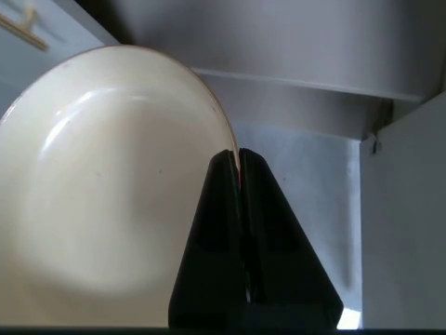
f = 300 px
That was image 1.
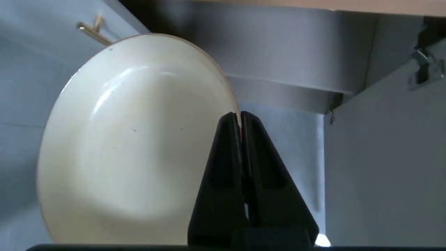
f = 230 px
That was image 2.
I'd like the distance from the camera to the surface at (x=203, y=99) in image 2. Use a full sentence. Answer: The surface at (x=203, y=99) in image 2 is at a depth of 6.5 inches.
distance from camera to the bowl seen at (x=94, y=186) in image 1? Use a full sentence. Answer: The bowl seen at (x=94, y=186) in image 1 has a depth from the camera of 6.9 inches.
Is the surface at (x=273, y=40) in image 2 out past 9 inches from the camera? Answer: yep
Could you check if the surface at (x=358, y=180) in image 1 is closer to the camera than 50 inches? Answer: yep
